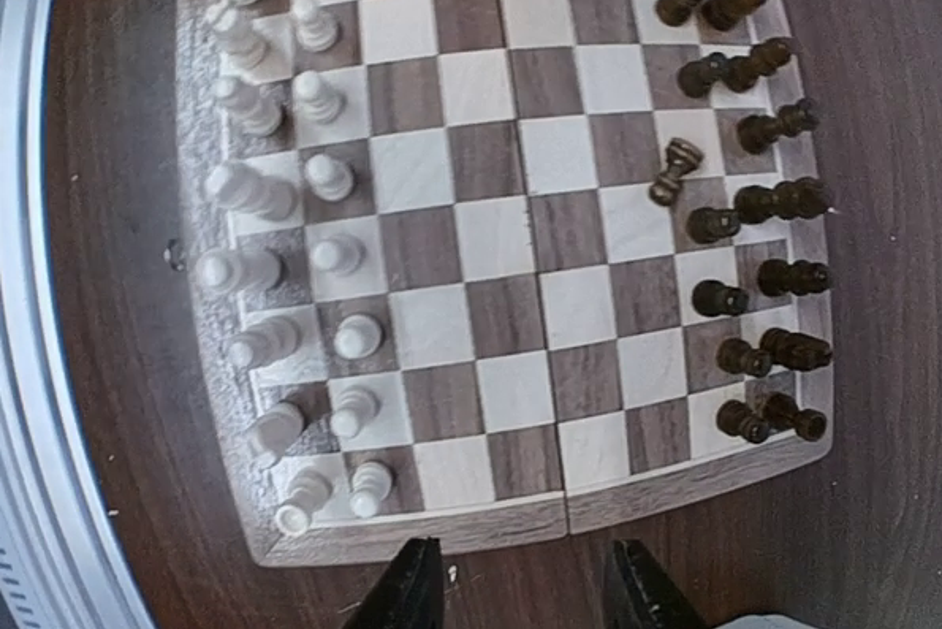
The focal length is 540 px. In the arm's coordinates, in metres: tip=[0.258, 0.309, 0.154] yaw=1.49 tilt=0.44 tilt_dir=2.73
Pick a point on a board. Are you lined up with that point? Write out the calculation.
Board: pixel (543, 374)
Spot straight below the gripper: (478, 418)
Error right in the image: about 0.027 m
Error up in the image: about 0.017 m
Image right, in the arm's axes = (cos(yaw), sin(yaw)) = (cos(1.49), sin(1.49)) = (0.081, 0.997)
Image up, in the arm's axes = (-sin(yaw), cos(yaw)) = (-0.997, 0.081)
Move = error right * image right + error up * image up = 0.027 * (0.081, 0.997) + 0.017 * (-0.997, 0.081) = (-0.015, 0.028) m
Goal = tip + move = (0.258, 0.309) + (-0.015, 0.028) = (0.243, 0.337) m
Distance to move = sqrt((-0.015)^2 + 0.028^2) = 0.032 m
Lined up (within 0.02 m)? 0.032 >= 0.02, so no
